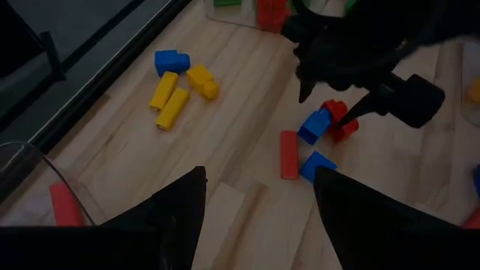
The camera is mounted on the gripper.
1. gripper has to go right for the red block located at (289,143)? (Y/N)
Y.
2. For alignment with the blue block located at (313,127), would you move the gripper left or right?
Right.
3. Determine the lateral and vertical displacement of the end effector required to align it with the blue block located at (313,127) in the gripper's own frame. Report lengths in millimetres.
99 mm to the right, 57 mm down.
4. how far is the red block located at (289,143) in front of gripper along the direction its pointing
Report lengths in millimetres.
About 254 mm.
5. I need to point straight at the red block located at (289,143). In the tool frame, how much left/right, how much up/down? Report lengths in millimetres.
62 mm to the right, 82 mm down.
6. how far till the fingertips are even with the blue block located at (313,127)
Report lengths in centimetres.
About 25.6 cm.
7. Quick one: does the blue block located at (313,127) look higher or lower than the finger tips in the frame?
Higher.
